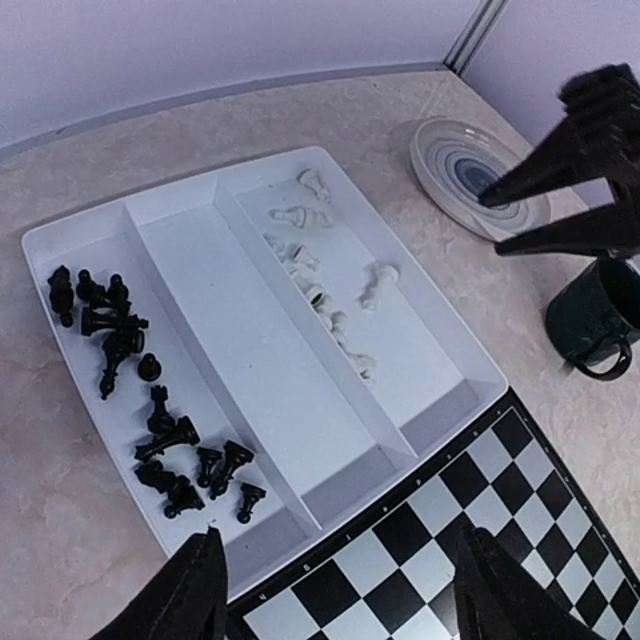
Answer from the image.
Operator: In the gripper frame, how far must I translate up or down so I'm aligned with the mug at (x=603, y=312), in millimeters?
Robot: For the arm to point straight at the mug at (x=603, y=312), its up/down shift in the tool frame is 70 millimeters down.
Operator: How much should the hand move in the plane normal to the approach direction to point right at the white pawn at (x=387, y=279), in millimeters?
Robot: The alignment correction needed for the white pawn at (x=387, y=279) in the tool frame is 44 millimeters right and 50 millimeters down.
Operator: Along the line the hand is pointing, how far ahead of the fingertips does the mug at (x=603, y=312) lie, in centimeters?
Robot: 27.4 centimeters.
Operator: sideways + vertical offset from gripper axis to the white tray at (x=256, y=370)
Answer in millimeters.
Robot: The gripper should go 53 millimeters left and 83 millimeters down.
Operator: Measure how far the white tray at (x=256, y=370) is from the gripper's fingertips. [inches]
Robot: Close to 9.1 inches.
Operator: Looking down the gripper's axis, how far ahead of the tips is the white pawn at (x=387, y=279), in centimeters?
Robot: Roughly 29.5 centimeters ahead of the tips.
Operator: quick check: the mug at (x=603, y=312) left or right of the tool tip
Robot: Going by the photo, right.
